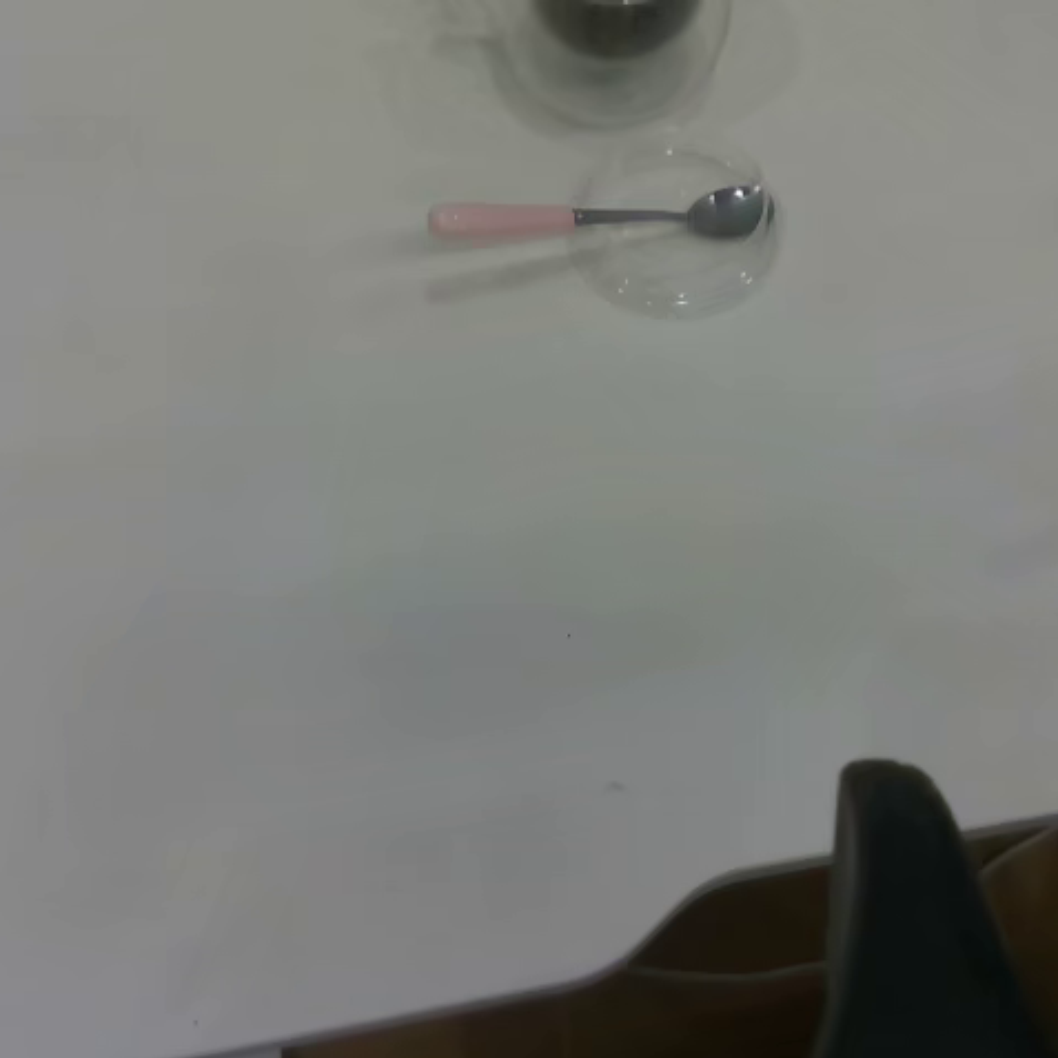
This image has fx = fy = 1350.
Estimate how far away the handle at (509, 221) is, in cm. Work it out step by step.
True size: about 6.1 cm
Edges: (429, 221), (575, 221)
Apparent size = 575 - 429 = 146 px
Distance from the camera = focal length * true size / apparent size = 1350 * 6.1 / 146 = 56.4 cm
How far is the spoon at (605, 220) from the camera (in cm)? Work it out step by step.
True size: about 14.4 cm
Edges: (431, 232), (772, 209)
Apparent size = sqrt((772 - 431)^2 + (232 - 209)^2) = 342 px
Distance from the camera = focal length * true size / apparent size = 1350 * 14.4 / 342 = 56.8 cm
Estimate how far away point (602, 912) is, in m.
0.453
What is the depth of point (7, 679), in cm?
48.6
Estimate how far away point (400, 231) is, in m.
0.573
